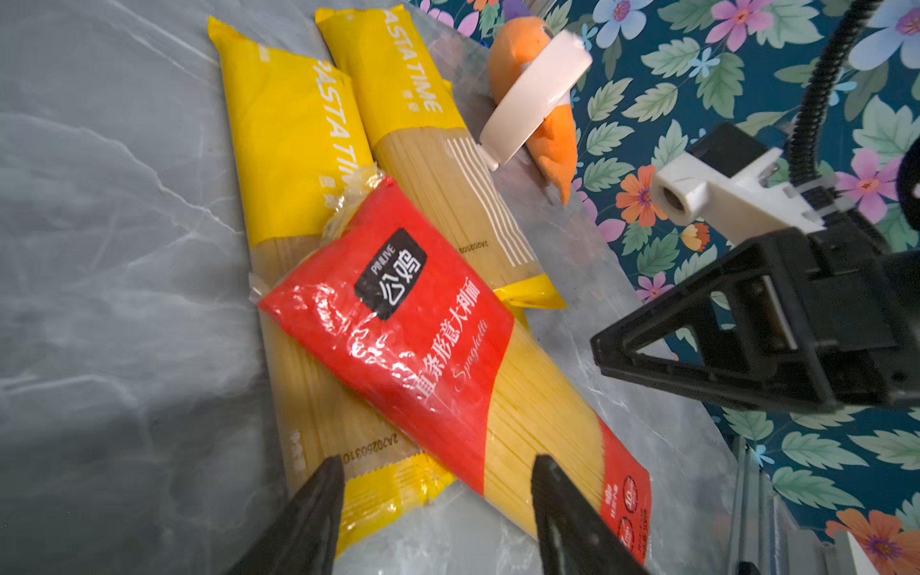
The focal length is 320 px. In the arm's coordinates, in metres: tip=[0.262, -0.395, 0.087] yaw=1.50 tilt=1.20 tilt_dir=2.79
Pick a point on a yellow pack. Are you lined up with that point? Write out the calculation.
Yellow pack: pixel (302, 148)
Spot straight below the gripper: (368, 495)
Gap right in the picture ≈ -0.066 m
Gap up in the picture ≈ 0.155 m
Picture right, in the arm's axes = (cos(yaw), sin(yaw)) = (cos(1.50), sin(1.50)) = (0.071, 0.997)
Picture up, in the arm's axes = (-sin(yaw), cos(yaw)) = (-0.997, 0.071)
Move = gap right · picture right + gap up · picture up = -0.066 · (0.071, 0.997) + 0.155 · (-0.997, 0.071) = (-0.159, -0.055) m
Target = tip + move = (0.262, -0.395) + (-0.159, -0.055) = (0.103, -0.450) m
Length of the move = √((-0.159)² + (-0.055)²) = 0.168 m
Lined up (within 0.02 m)? 0.168 ≥ 0.02, so no
